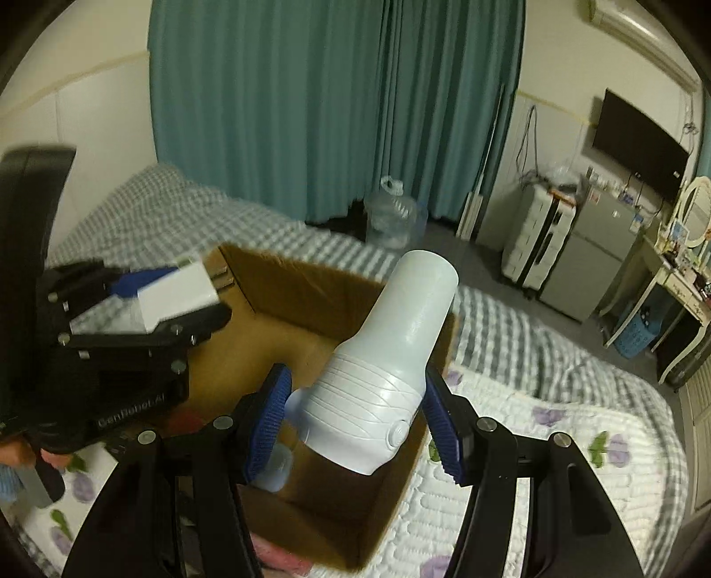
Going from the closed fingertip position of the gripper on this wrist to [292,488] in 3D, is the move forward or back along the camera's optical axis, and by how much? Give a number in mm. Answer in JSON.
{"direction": "forward", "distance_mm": 68}

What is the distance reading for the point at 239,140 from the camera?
0.99 meters

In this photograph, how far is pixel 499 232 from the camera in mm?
1761

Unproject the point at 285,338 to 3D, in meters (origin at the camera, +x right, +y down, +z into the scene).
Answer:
(-0.076, 0.045, 0.300)

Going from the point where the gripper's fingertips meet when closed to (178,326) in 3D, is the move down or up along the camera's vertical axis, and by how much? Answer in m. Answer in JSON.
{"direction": "up", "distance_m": 0.022}

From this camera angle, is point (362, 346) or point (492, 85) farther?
point (492, 85)

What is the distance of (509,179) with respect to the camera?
4.939ft

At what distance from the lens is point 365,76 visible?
4.527 feet

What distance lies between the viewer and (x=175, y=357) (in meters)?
0.10

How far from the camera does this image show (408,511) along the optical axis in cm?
18.9

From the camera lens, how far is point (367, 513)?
183mm

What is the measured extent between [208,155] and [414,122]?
145.7 centimetres

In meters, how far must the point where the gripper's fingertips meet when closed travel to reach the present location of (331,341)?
0.17

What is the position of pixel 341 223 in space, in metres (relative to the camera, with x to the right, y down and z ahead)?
(-0.091, -0.521, 1.867)

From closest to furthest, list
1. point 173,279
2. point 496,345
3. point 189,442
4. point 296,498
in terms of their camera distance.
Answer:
point 189,442, point 173,279, point 296,498, point 496,345

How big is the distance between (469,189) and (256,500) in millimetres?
2067

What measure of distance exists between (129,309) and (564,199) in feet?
5.54

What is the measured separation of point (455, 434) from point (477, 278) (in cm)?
171.0

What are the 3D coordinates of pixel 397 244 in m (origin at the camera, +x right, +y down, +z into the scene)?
(0.252, -0.308, 1.548)

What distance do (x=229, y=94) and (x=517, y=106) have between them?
5.380ft

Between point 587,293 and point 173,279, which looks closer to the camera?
point 173,279

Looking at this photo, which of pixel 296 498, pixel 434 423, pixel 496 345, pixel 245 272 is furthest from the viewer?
pixel 496 345

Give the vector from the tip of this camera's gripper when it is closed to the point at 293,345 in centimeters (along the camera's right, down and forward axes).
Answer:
(-6.8, 1.5, 16.5)

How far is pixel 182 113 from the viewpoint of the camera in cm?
70.3

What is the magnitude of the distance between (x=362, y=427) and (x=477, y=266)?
71.52 inches

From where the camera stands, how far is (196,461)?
54 millimetres
